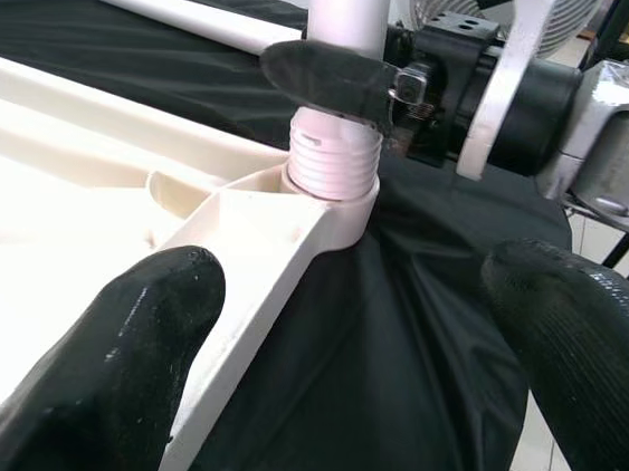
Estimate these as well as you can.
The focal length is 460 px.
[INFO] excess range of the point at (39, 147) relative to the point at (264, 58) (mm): 64
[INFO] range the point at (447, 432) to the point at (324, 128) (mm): 138
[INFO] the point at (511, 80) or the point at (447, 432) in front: point at (511, 80)
